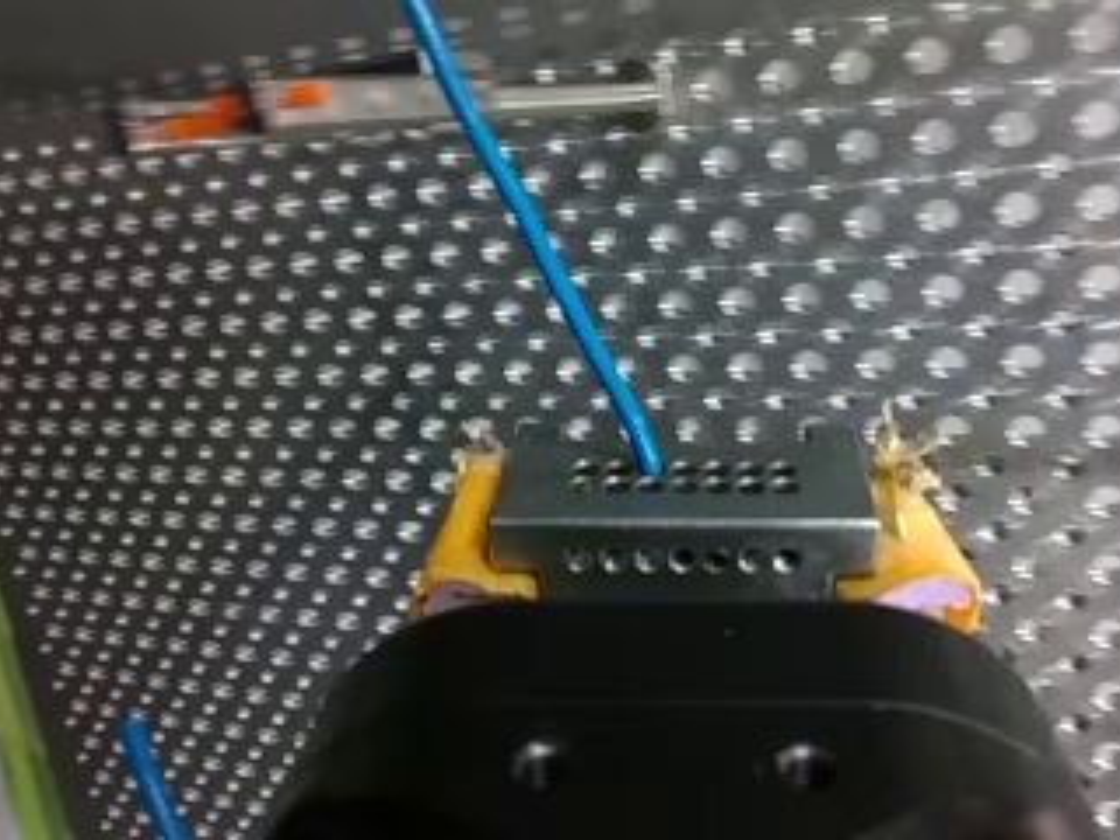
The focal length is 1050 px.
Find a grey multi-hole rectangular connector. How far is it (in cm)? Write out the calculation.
Location: (750, 526)
Edges: (491, 523), (872, 513)
Span in the image = √((872 - 491)² + (523 - 513)²) = 381 px
Real span ≈ 4.3 cm
Depth = focal length · real span / span in the image = 1050 · 4.3 / 381 = 11.9 cm
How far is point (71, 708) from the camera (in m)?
0.525
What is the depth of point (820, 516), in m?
0.115
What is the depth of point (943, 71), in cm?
26.8
